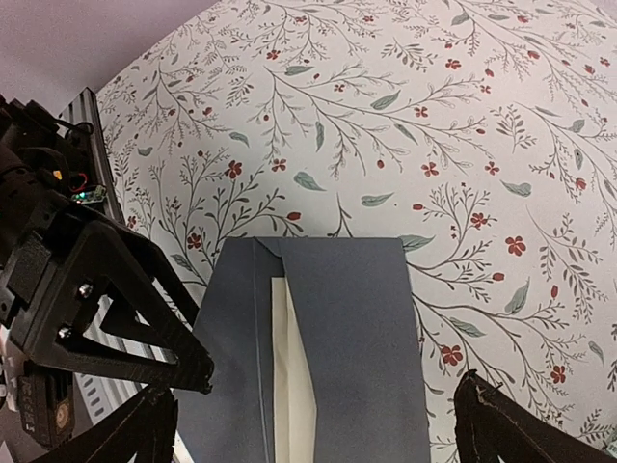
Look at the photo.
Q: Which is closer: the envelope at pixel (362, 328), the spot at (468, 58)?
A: the envelope at pixel (362, 328)
